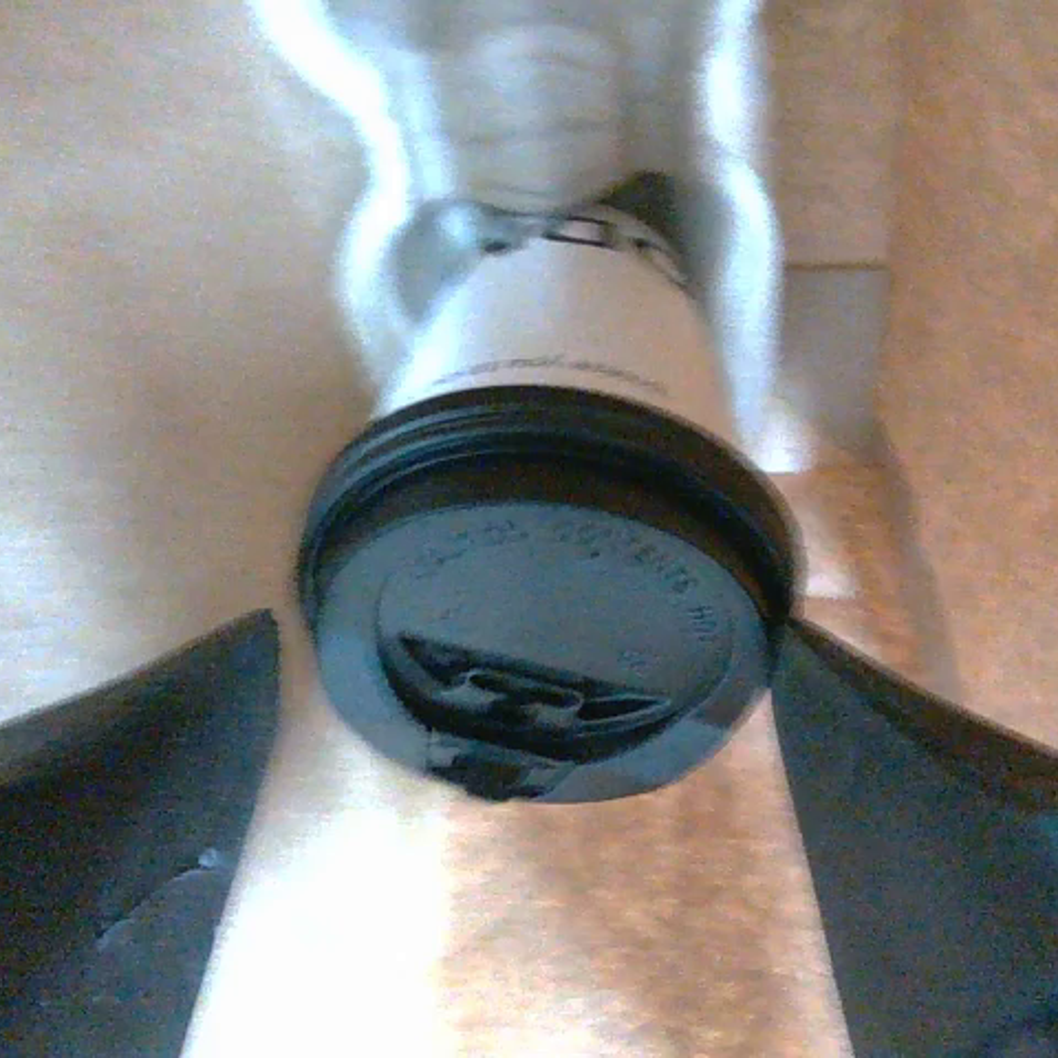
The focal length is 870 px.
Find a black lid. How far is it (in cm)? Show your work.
Location: (545, 574)
Edge pixels: (303, 594), (790, 594)
Size in pixels = 790 − 303 = 487 px
True size ≈ 7.2 cm
Distance from the camera = focal length × true size / size in pixels = 870 × 7.2 / 487 = 12.9 cm
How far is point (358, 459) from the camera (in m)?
0.123
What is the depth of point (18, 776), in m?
0.079
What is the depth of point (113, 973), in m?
0.094
